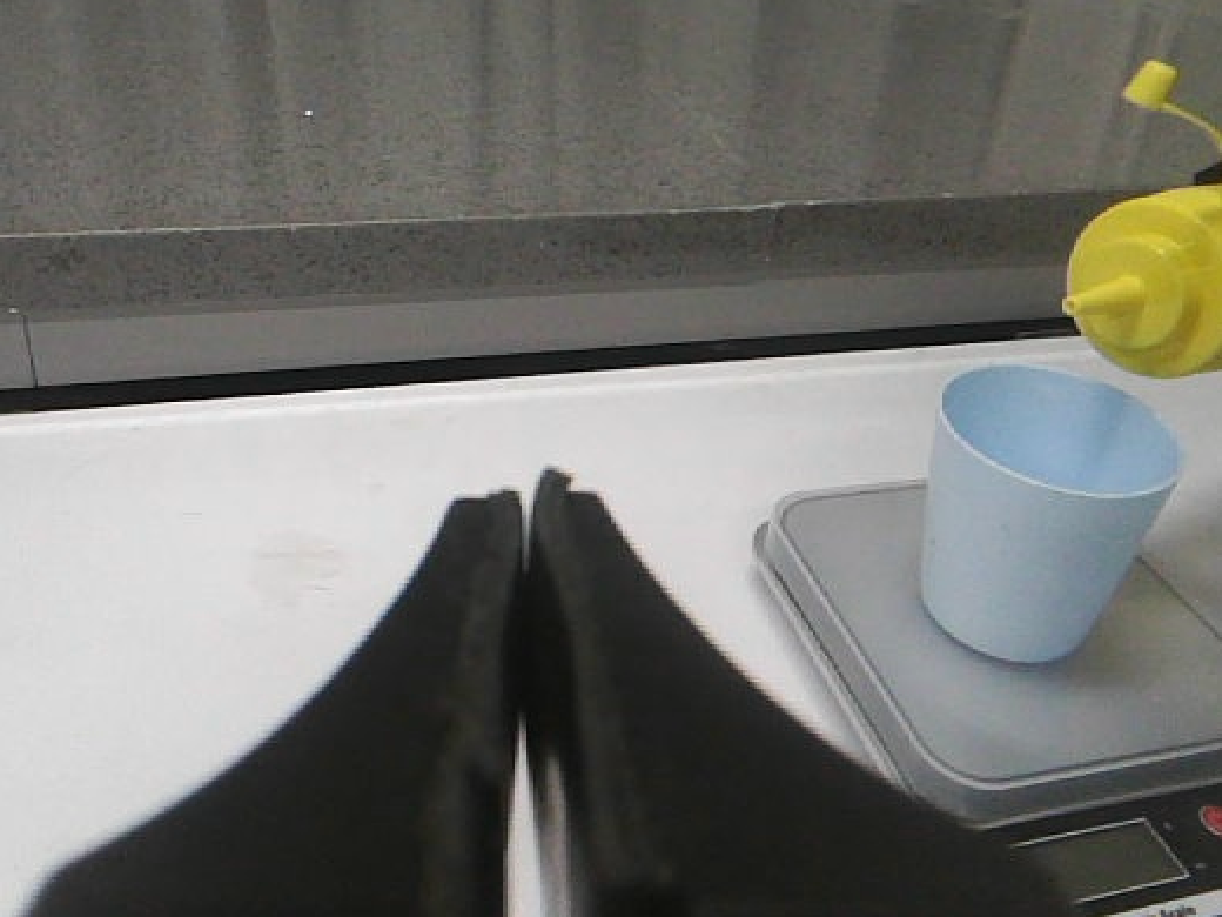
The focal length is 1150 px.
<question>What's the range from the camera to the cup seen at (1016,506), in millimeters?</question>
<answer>363</answer>
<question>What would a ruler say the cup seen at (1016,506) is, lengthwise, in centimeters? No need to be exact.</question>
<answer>10</answer>
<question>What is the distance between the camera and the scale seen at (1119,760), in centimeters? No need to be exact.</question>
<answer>37</answer>
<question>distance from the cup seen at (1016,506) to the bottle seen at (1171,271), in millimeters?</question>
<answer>88</answer>
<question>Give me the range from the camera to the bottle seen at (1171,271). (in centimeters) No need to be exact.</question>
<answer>36</answer>
